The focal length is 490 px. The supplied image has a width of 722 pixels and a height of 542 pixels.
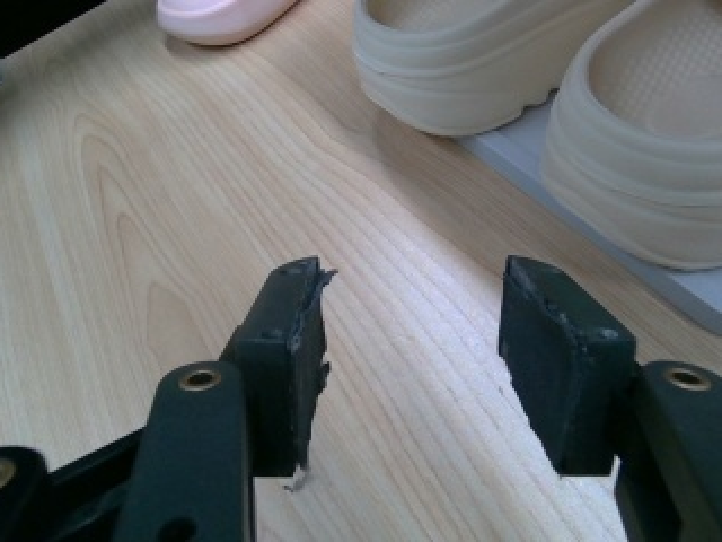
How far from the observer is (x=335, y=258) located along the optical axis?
0.221 meters

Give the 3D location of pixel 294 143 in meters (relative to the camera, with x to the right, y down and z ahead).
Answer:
(-0.036, -0.070, 0.268)

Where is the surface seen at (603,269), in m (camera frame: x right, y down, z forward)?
(0.094, 0.000, 0.187)

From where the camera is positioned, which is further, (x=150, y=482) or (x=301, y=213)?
(x=301, y=213)

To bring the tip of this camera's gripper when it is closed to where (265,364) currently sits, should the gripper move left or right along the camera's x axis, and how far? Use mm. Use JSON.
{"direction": "left", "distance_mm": 26}

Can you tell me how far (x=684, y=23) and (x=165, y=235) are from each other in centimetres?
24.4

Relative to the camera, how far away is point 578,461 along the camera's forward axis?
3.06 inches

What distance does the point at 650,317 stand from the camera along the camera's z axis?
0.172 metres

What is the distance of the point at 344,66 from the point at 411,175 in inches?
4.01

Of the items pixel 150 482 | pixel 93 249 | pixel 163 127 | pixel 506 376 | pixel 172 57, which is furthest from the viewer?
pixel 172 57

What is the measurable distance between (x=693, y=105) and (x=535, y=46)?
63 millimetres

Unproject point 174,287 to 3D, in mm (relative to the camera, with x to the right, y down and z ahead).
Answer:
(-88, 8, 235)

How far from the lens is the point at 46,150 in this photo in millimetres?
326

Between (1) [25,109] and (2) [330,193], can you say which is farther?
(1) [25,109]

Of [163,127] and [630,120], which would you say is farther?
[163,127]

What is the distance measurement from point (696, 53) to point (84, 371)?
0.281 m

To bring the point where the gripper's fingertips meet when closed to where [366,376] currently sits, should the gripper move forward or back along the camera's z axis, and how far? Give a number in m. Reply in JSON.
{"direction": "forward", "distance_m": 0.076}

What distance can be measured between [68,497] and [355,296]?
0.150 meters

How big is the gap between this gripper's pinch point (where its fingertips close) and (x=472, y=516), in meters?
0.085

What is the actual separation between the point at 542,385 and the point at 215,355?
6.19 inches

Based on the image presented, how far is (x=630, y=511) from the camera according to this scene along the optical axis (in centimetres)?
6.6

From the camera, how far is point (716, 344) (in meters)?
0.162

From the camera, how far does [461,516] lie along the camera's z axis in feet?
0.508

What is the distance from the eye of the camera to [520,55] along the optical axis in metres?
0.195

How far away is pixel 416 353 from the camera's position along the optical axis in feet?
0.615

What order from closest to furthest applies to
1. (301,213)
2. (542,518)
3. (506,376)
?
1. (542,518)
2. (506,376)
3. (301,213)

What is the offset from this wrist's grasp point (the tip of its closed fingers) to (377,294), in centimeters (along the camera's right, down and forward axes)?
(-0.4, 0.1, 9.3)
